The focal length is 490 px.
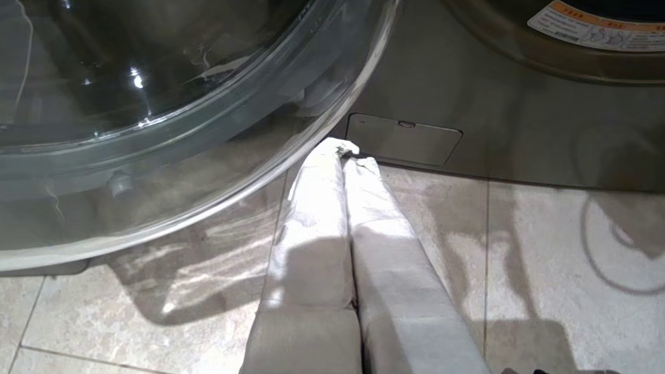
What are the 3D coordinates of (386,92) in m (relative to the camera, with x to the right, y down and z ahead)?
(0.068, -0.125, 0.659)

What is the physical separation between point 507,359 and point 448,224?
8.61 inches

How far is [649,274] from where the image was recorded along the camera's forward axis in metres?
0.803

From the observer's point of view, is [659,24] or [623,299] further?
[623,299]

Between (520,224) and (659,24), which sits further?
(520,224)

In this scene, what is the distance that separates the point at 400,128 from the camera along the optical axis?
733 millimetres

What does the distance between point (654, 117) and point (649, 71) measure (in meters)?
0.093

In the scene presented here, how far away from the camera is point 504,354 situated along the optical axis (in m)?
0.738

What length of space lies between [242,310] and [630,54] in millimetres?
603

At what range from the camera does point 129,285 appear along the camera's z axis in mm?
745

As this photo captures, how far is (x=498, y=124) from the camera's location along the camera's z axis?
693 mm

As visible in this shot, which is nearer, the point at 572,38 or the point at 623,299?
the point at 572,38

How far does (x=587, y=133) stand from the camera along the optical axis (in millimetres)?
695

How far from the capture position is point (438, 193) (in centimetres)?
84.0

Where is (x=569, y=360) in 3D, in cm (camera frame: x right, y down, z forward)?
(34.4, 25.4, 74.0)

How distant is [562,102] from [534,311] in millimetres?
324

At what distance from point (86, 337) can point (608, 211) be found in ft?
2.805

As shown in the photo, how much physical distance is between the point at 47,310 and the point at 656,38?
881 millimetres

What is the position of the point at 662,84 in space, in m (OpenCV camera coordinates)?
(0.373, -0.116, 0.589)

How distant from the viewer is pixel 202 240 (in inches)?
30.81

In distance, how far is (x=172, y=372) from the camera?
0.699m
